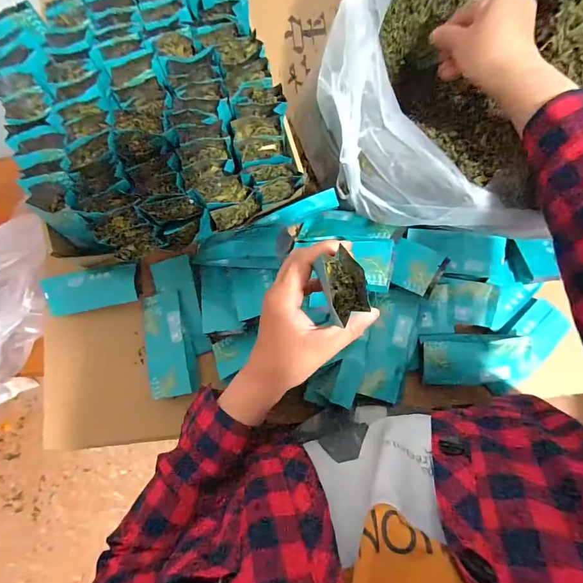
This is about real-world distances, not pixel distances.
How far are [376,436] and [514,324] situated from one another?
0.928ft

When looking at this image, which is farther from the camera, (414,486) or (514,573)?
(414,486)

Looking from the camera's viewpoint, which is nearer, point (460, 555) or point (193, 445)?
point (460, 555)

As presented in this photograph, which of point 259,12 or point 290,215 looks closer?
point 290,215

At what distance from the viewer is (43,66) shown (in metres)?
0.385

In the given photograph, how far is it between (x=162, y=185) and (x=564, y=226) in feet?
1.244

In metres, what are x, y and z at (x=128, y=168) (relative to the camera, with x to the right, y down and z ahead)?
(-0.177, -0.133, 0.374)

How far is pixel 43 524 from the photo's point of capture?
3.384 ft

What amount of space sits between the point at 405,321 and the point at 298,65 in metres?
0.414

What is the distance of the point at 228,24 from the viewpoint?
392 millimetres

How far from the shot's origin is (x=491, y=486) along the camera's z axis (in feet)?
0.786

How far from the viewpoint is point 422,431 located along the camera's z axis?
0.952ft

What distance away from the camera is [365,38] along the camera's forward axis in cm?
36.5

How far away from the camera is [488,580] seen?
18.0 centimetres

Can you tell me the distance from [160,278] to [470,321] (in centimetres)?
40.6

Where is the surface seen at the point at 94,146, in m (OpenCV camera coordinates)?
(-0.233, -0.172, 0.405)

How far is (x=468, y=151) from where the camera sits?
38.4cm

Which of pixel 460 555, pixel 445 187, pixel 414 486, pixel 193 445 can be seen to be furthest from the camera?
pixel 445 187

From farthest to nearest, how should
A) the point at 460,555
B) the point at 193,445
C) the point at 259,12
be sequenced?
the point at 259,12, the point at 193,445, the point at 460,555

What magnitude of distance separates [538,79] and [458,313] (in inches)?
10.21

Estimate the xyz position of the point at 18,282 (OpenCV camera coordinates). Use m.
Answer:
(-0.383, -0.013, 0.484)

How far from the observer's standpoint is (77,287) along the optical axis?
1.522 ft

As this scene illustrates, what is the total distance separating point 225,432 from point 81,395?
288 mm
